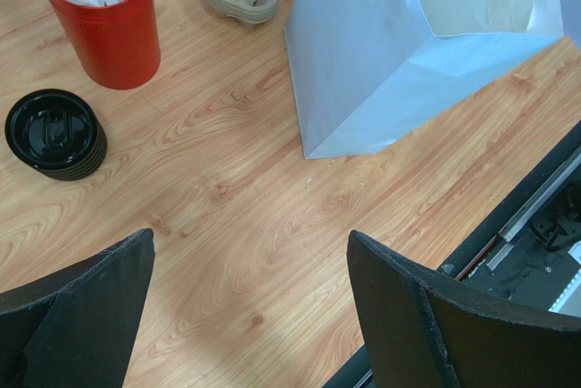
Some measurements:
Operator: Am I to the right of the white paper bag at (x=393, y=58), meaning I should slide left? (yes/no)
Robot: No
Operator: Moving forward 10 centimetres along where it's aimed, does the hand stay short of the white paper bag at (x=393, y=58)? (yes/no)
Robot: Yes
